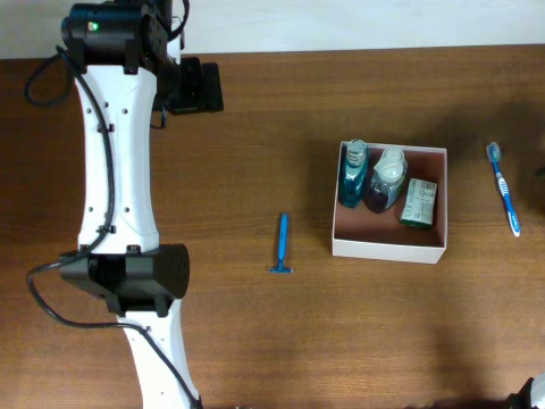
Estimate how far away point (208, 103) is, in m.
0.69
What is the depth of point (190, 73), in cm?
66.7
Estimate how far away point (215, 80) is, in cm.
68.9
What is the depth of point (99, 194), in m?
0.49
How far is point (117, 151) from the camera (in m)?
0.49
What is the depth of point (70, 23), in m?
0.48
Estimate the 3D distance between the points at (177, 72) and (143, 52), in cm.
13.0
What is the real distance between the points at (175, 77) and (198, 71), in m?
0.06
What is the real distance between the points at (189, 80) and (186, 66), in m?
0.02
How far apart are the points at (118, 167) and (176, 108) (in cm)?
19.4
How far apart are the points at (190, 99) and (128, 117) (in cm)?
18.4
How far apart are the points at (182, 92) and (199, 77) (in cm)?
3.0
